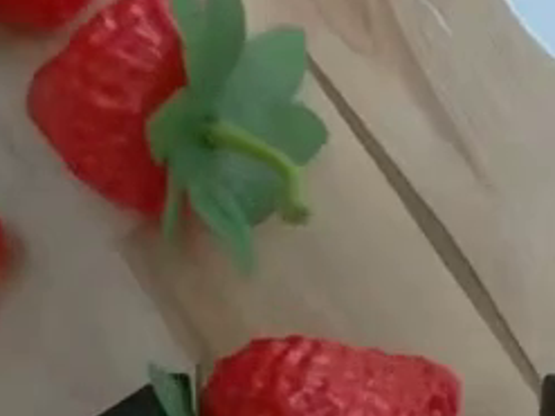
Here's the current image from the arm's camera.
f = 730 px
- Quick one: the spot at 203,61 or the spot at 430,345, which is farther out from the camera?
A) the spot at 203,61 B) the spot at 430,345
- B
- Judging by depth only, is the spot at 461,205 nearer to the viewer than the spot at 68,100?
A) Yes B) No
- B
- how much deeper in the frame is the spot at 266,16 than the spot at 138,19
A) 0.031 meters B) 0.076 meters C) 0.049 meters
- A
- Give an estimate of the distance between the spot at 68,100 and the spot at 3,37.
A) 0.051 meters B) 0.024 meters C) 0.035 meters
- C
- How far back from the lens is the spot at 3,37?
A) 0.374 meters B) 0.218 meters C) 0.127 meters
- C
